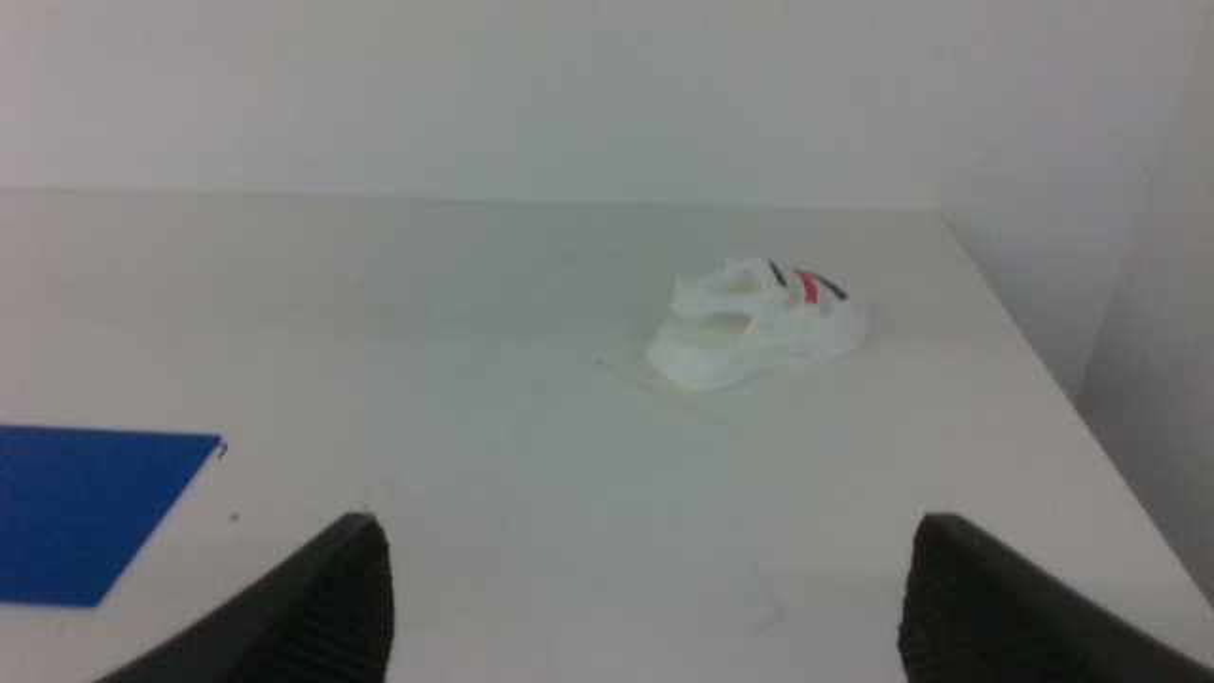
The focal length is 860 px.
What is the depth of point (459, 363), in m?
0.446
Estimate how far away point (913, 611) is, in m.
0.116
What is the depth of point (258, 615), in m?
0.085
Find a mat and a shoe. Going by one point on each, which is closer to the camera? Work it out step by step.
Mat: pixel (86, 507), depth ≈ 35.1 cm
Shoe: pixel (757, 325), depth ≈ 43.2 cm
Comparison: 35.1 < 43.2
Answer: mat
